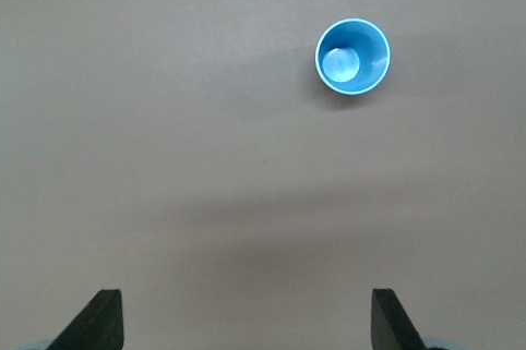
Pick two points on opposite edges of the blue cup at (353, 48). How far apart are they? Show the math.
Physical size ≈ 8.7 cm
Edge pixels: (353, 19), (353, 94)
Apparent size = 94 − 19 = 75 px
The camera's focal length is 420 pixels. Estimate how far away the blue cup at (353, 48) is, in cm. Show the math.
Distance = focal length × physical size / apparent size = 420 × 8.7 / 75 = 48.7 cm
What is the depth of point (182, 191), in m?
0.57
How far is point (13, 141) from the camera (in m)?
0.57
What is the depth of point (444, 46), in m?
0.54
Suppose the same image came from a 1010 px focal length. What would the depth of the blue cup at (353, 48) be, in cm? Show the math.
Distance = focal length × physical size / apparent size = 1010 × 8.7 / 75 = 117.2 cm
